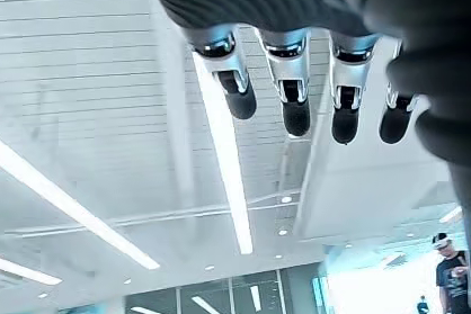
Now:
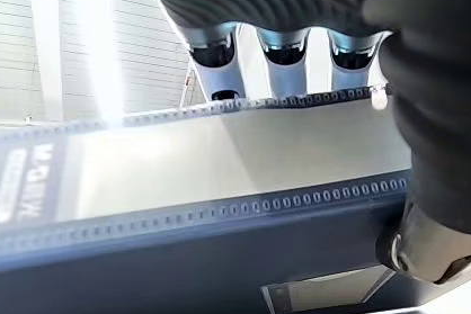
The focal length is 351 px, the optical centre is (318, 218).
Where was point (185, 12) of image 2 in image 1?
on the gripper
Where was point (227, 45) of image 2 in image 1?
on the gripper
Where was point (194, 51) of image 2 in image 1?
on the gripper
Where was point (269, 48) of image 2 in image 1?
on the gripper
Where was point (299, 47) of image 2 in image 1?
on the gripper
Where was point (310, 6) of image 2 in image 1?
on the gripper
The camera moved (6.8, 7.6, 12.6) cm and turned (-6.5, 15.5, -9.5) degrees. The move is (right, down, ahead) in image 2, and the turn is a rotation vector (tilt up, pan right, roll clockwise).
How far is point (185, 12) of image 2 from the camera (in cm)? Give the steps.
Same point in image 1: it moves with the camera, so can't triangulate
Depth ≈ 8.9 cm
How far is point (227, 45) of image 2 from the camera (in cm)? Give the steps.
Same point in image 1: it moves with the camera, so can't triangulate
Depth ≈ 11.1 cm
